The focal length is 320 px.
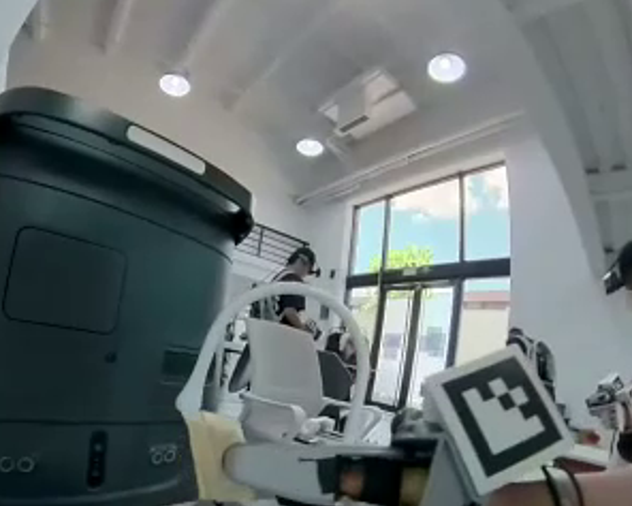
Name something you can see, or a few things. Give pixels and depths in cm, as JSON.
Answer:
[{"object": "dark grey machine", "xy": [67, 364], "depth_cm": 31.1}]

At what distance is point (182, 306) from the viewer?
0.483 meters

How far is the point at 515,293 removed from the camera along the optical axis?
4325 mm

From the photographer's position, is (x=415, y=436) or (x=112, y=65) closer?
(x=415, y=436)

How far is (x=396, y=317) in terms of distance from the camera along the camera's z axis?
19.189 ft

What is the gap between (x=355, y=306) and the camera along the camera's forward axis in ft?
21.169

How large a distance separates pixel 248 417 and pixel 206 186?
37.31 inches

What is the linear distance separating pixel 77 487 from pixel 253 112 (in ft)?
21.520

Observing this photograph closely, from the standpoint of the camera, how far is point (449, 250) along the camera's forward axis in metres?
5.524

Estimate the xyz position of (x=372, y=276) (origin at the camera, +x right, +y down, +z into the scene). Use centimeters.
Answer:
(108.4, 43.0, 642.8)

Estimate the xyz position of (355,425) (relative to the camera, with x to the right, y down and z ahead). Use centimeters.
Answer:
(5.8, 20.6, 36.6)

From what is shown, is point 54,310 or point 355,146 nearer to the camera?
point 54,310

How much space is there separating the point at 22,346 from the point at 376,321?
6077 millimetres

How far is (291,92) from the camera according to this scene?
5672 mm

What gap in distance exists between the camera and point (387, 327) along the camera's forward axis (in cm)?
589.4

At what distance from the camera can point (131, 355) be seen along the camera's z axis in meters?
0.389

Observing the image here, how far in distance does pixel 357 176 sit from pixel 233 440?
261.66 inches

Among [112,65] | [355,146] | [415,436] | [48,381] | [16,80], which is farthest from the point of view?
[355,146]
